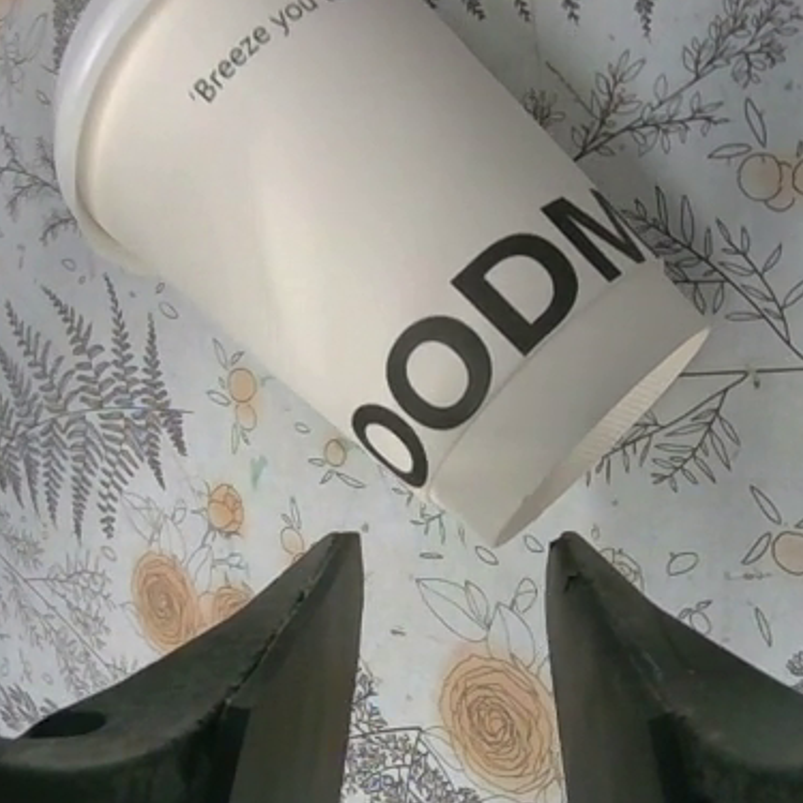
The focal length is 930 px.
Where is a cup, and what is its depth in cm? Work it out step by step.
Pixel: (305, 163)
Endpoints: (255, 353), (480, 64)
Size in the image = √((480 − 255)² + (353 − 64)²) = 366 px
Actual size ≈ 6.8 cm
Distance = focal length × actual size ÷ size in the image = 930 × 6.8 ÷ 366 = 17.3 cm
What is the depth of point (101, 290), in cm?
32.9
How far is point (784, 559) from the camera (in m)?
0.195
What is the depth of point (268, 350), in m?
0.176
